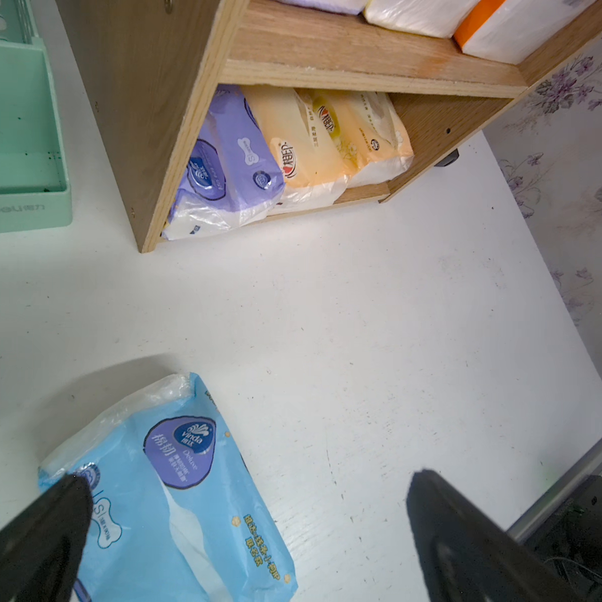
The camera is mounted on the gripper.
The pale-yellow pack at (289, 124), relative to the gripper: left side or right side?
The pale-yellow pack at (289, 124) lies to the gripper's right.

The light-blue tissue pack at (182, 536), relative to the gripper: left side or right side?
The light-blue tissue pack at (182, 536) lies to the gripper's left.

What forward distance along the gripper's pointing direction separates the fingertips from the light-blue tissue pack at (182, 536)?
The forward offset of the light-blue tissue pack at (182, 536) from the gripper's fingertips along the tool axis is 4.7 cm.

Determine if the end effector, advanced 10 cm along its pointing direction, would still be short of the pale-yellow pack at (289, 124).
yes

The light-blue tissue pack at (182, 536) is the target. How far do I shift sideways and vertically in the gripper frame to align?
The in-plane displacement from the gripper axis to the light-blue tissue pack at (182, 536) amounts to 3.8 cm to the left and 10.5 cm down.

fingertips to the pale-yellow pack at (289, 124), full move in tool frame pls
The hand-frame displacement from the fingertips to the pale-yellow pack at (289, 124) is 3.3 cm to the right, 8.1 cm up and 26.5 cm forward.

